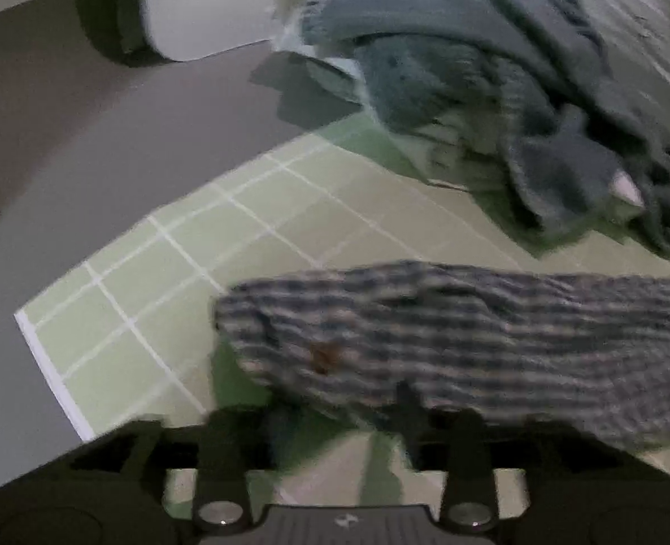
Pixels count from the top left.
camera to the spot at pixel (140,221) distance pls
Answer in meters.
Estimated at 0.228 meters.
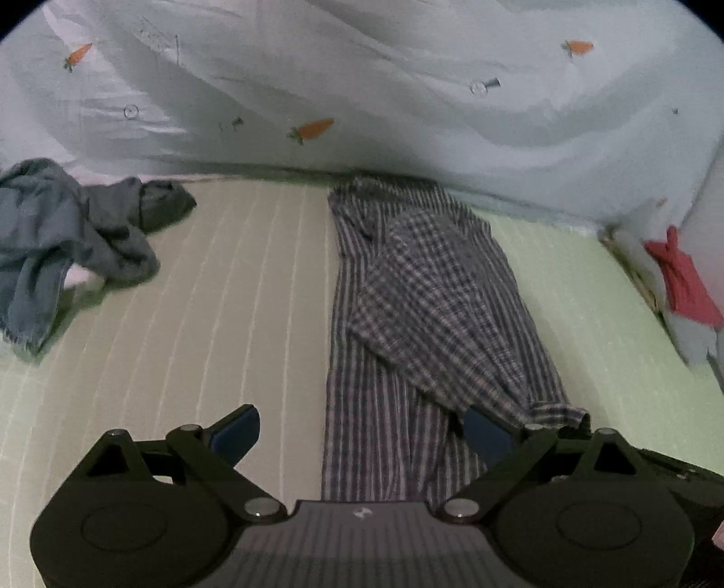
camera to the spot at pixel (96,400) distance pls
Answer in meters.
Estimated at 0.240 meters.
